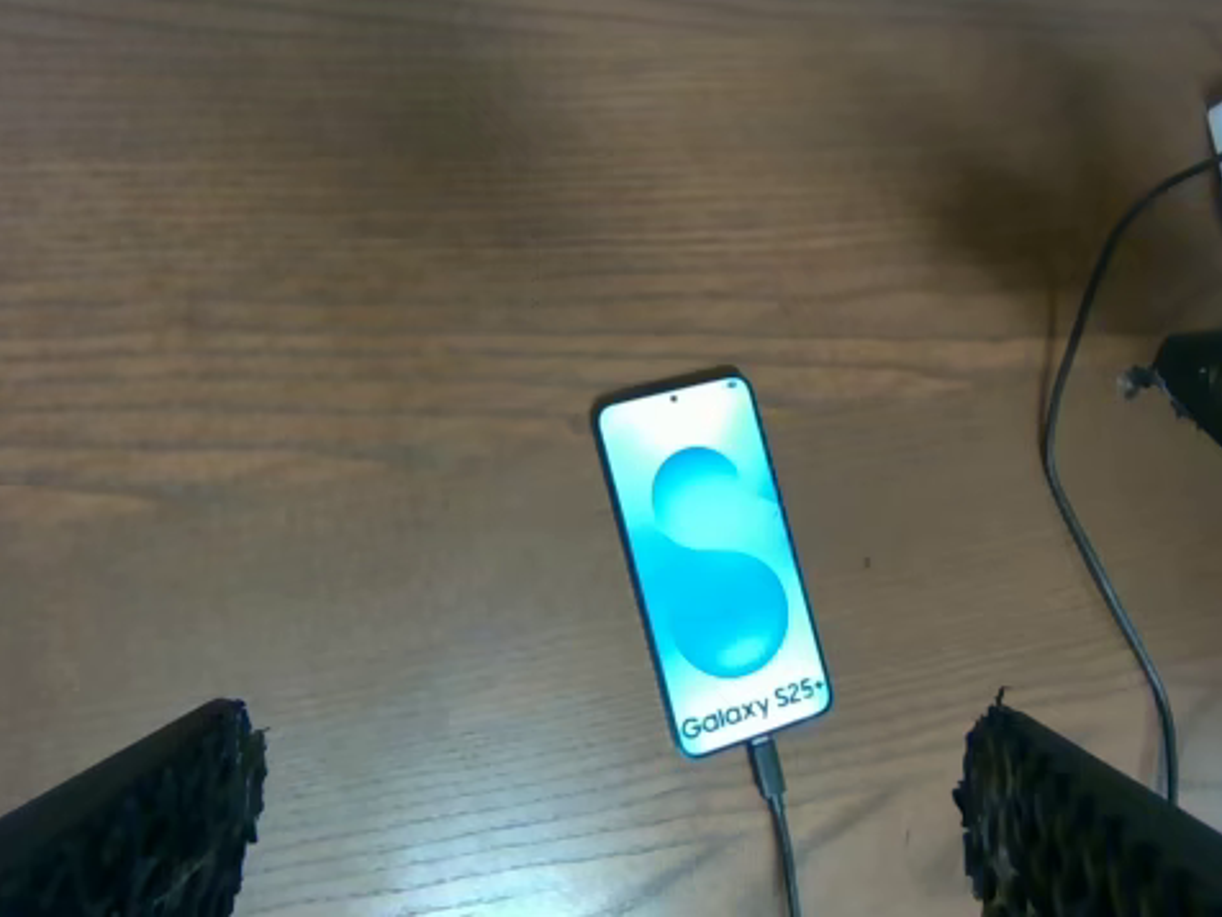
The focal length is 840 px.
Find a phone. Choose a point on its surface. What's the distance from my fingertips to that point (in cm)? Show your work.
Where the fingertips would meet: pixel (611, 750), depth ≈ 9.5 cm
Phone: pixel (735, 648), depth ≈ 36.5 cm
Ahead = object depth - fingertip depth = 36.5 - 9.5 = 27.0 cm
Right of the fingertips ≈ 5.1 cm
Down from the fingertips ≈ 5.1 cm
Total distance = √(ahead² + right² + down²) = √(27.0² + 5.1² + 5.1²) = 27.9 cm
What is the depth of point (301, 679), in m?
0.33
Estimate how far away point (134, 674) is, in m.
0.31
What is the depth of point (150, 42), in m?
0.34
